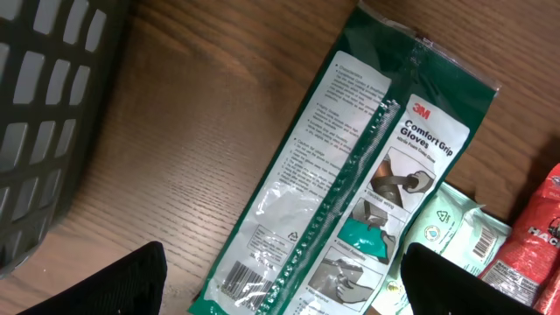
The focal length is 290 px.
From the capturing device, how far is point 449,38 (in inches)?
9.36

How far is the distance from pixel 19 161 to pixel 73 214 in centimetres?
10.0

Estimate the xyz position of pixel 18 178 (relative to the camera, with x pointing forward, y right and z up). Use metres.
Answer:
(0.163, -0.153, -0.012)

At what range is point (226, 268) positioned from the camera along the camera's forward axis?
0.796ft

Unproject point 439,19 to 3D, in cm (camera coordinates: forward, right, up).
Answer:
(23.6, 13.2, 11.6)

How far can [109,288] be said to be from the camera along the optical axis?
6.9 cm

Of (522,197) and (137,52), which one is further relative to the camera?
(522,197)

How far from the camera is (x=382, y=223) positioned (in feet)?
0.76

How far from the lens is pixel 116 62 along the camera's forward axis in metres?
0.23

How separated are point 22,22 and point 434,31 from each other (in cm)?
27.3

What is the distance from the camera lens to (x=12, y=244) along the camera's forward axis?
18.0cm

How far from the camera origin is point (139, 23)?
0.23m

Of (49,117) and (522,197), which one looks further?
(522,197)

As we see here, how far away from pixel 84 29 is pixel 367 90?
200 millimetres

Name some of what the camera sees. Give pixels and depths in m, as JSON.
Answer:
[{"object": "glove pack", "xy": [350, 176], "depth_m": 0.230}]

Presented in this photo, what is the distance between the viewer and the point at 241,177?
0.800ft

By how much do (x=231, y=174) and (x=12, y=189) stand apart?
0.14 m

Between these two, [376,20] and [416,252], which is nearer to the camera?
[416,252]
